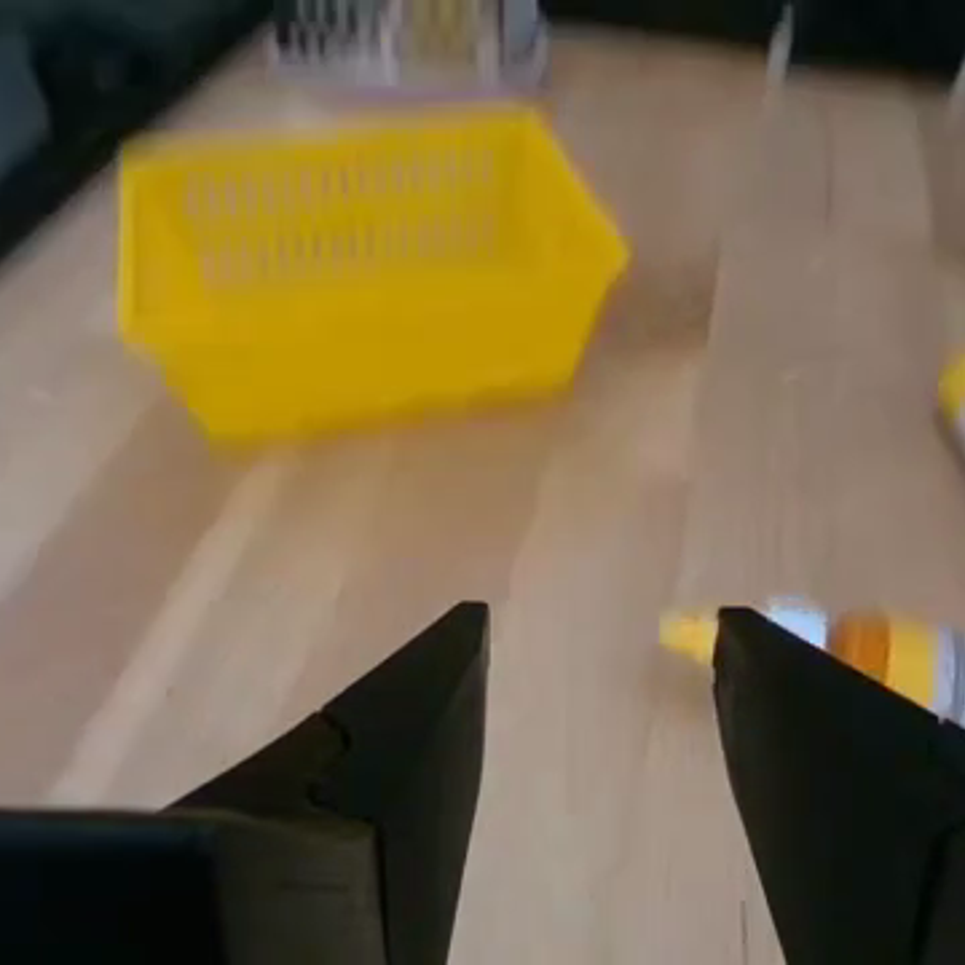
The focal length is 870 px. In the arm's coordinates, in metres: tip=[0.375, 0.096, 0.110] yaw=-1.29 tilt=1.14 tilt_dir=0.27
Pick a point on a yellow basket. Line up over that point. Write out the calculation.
Yellow basket: pixel (365, 255)
Spot straight below the gripper: (553, 950)
Gap right in the image ≈ -0.070 m
Gap up in the image ≈ 0.249 m
Image right, in the arm's axes = (cos(yaw), sin(yaw)) = (cos(-1.29), sin(-1.29)) = (0.277, -0.961)
Image up, in the arm's axes = (-sin(yaw), cos(yaw)) = (0.961, 0.277)
Move = gap right × image right + gap up × image up = -0.070 × (0.277, -0.961) + 0.249 × (0.961, 0.277) = (0.220, 0.136) m
Goal = tip + move = (0.375, 0.096) + (0.220, 0.136) = (0.595, 0.232) m
Length of the move = √(0.220² + 0.136²) = 0.259 m
Lined up to begin with (within 0.02 m)? 0.259 ≥ 0.02, so no
